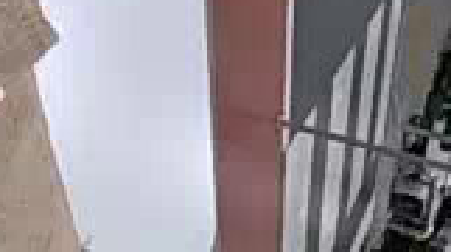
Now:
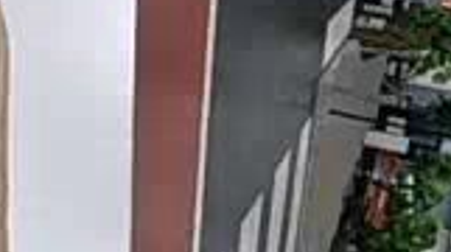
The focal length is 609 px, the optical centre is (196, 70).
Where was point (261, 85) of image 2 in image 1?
out of view
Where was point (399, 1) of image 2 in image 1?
out of view
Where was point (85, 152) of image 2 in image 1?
out of view
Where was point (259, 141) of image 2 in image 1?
out of view
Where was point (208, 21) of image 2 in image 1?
out of view
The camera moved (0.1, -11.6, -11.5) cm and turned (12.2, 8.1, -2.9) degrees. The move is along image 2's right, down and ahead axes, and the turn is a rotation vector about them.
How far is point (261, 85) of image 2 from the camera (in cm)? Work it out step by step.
Match in image 1: out of view, so can't triangulate
Estimated depth ≈ 453.5 cm
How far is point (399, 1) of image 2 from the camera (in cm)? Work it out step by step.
Match in image 1: out of view, so can't triangulate
Estimated depth ≈ 943.6 cm
